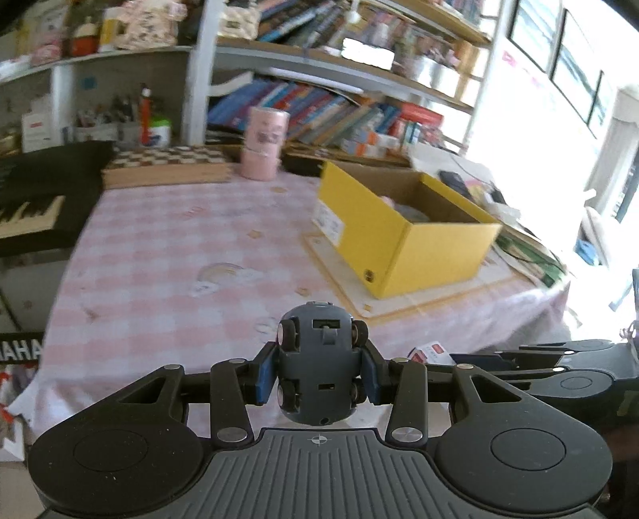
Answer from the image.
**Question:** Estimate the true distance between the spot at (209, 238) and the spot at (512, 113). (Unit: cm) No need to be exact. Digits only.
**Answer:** 181

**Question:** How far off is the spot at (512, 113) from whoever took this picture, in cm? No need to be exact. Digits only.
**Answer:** 131

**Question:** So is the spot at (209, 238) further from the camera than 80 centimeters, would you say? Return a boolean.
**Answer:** False

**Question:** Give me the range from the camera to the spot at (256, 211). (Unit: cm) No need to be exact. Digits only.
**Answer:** 51

